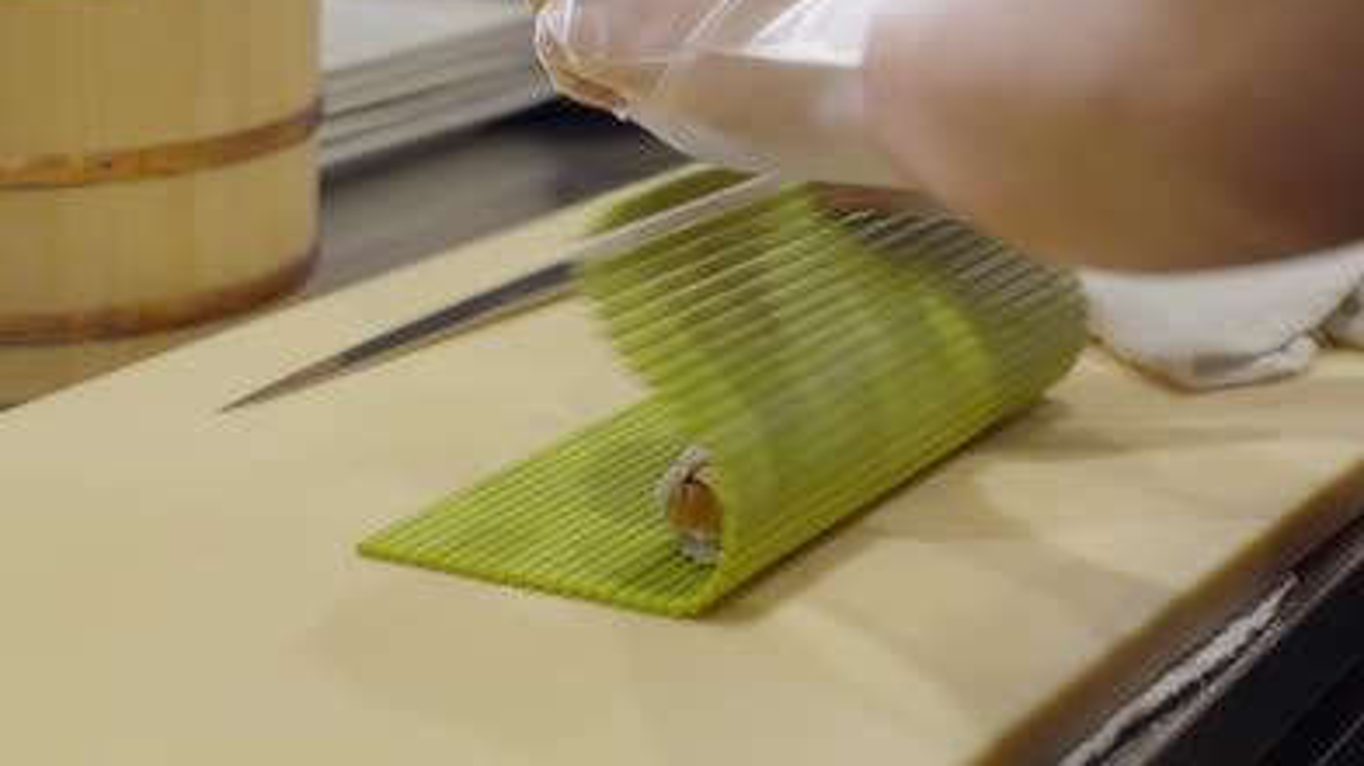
Question: Camera distance of the knife blade at (509, 294), in feet? Number only.
Answer: 5.0

Question: How long is the green bamboo rolling mat at (760, 391) in actual size, in feet? Number only.
Answer: 0.8

Question: Do you think the green bamboo rolling mat at (760, 391) or the white towel on counter at (1261, 315) is closer to the camera?
Answer: green bamboo rolling mat

